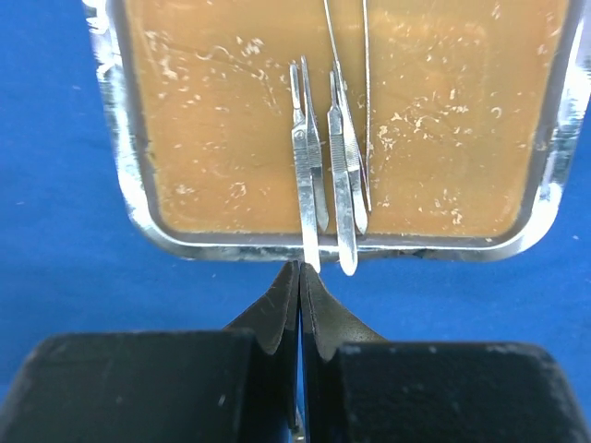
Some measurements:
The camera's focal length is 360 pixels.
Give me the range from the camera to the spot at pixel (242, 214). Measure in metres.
That's 0.234 m.
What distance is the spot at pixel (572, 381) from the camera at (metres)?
Depth: 0.271 m.
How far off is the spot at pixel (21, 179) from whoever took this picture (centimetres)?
Maybe 23.6 cm.
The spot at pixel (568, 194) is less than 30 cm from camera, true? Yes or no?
yes
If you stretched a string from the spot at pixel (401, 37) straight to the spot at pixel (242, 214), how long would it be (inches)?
Straight line: 5.4 in.
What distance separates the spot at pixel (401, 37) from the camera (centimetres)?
Its depth is about 18.9 cm.
